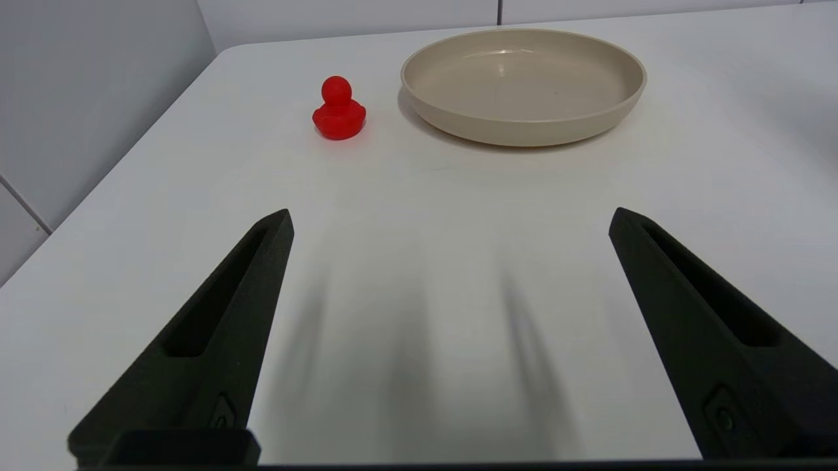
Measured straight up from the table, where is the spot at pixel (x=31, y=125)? approximately 60 mm
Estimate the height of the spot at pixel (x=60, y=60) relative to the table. approximately 82 mm
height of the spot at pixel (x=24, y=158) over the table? approximately 47 mm
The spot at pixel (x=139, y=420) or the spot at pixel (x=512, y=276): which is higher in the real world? the spot at pixel (x=139, y=420)
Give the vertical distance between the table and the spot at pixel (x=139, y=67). approximately 43 mm
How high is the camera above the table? approximately 177 mm
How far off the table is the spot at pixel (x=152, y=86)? approximately 20 mm
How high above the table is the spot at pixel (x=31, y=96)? approximately 73 mm
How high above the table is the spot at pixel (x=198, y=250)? approximately 0 mm
